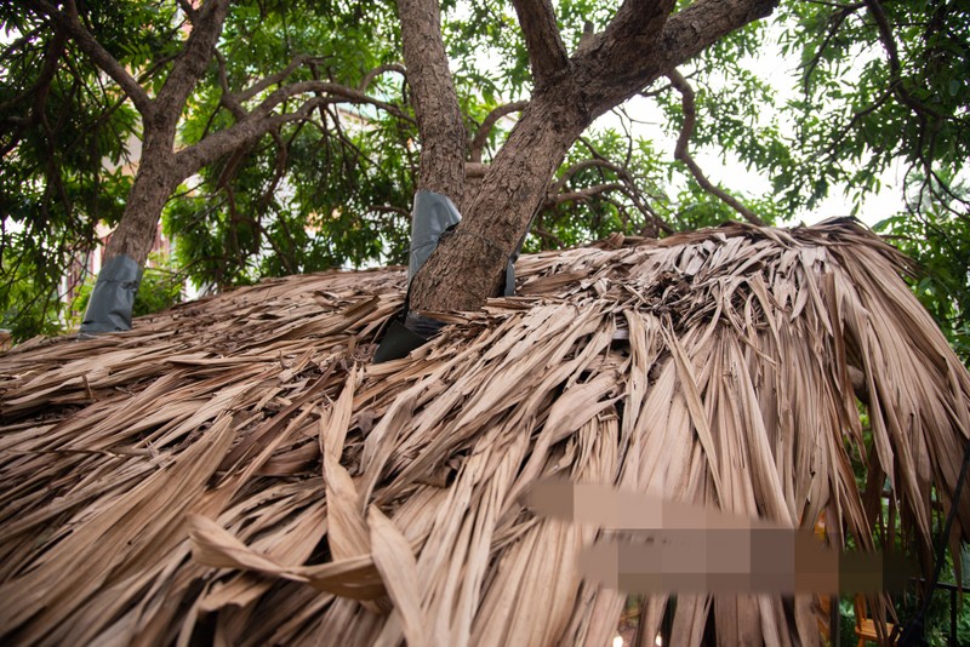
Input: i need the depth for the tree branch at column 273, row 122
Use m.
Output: approximately 4.415 metres
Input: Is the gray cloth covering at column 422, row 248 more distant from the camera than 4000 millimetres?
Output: no
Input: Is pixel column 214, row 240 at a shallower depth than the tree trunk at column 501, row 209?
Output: no
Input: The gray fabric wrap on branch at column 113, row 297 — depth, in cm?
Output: approximately 346.4 centimetres
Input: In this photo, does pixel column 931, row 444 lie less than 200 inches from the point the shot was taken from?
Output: yes
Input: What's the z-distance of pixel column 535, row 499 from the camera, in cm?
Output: approximately 175.3 centimetres
